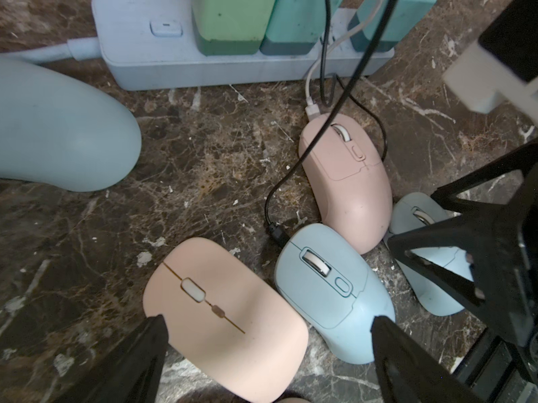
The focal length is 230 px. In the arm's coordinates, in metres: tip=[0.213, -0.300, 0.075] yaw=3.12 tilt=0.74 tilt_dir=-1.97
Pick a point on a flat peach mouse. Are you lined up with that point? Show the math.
Flat peach mouse: at (225, 314)
Where the gripper would land if lowered vertically: (244, 306)
Gap right in the picture ≈ -0.010 m
Gap up in the picture ≈ -0.003 m
Picture right, in the arm's axes = (cos(yaw), sin(yaw)) = (cos(3.12), sin(3.12)) = (-1.000, 0.022)
Picture up, in the arm's axes = (-sin(yaw), cos(yaw)) = (-0.022, -1.000)
Move = gap right × picture right + gap up × picture up = -0.010 × (-1.000, 0.022) + (-0.003) × (-0.022, -1.000) = (0.010, 0.003) m
Target = tip + move = (0.213, -0.300) + (0.010, 0.003) = (0.223, -0.297) m
Length of the move = √(0.010² + 0.003²) = 0.010 m
Lined up (within 0.02 m)? 0.010 < 0.02, so yes
